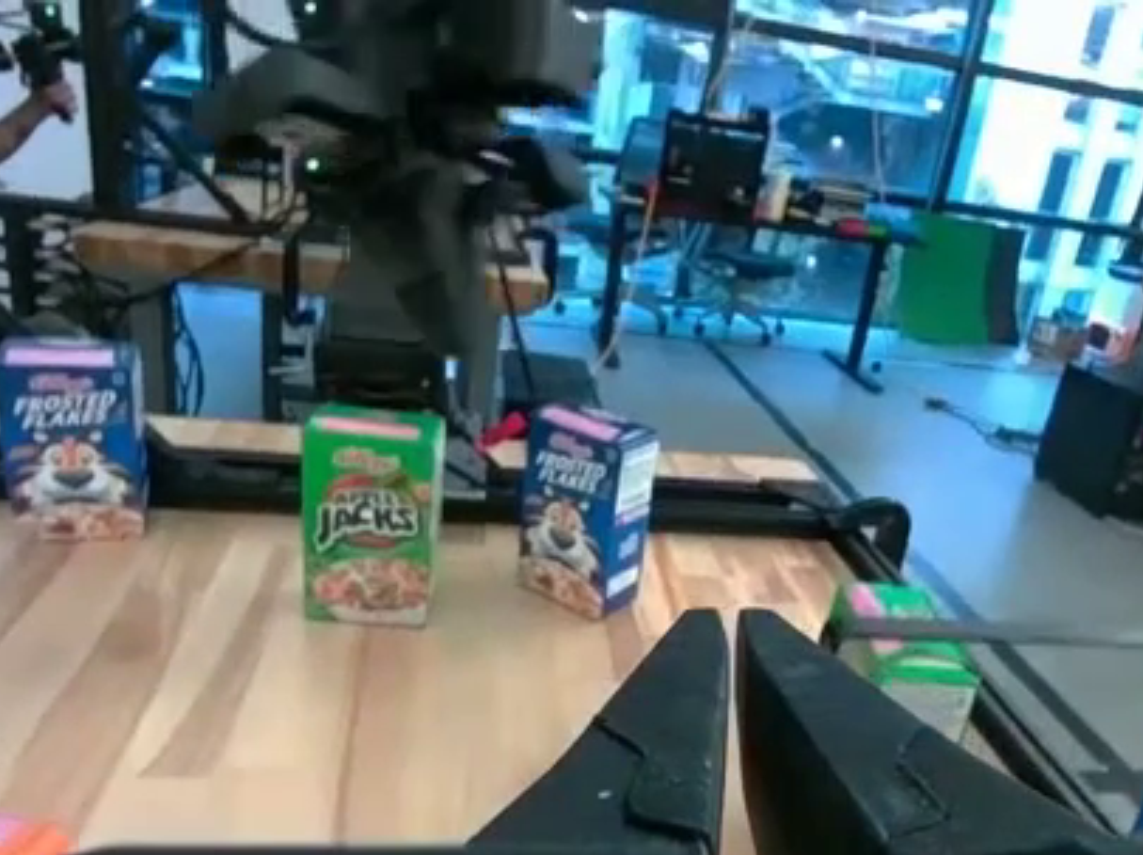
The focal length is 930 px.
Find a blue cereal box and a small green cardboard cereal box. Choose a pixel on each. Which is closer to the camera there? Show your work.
Blue cereal box: pixel (594, 452), depth: about 55.7 cm
Small green cardboard cereal box: pixel (927, 675), depth: about 35.5 cm
Compare the depths: 35.5 < 55.7
Closer to the camera: small green cardboard cereal box
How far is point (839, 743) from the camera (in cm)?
7.2
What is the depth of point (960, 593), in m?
2.729
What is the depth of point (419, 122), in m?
0.359
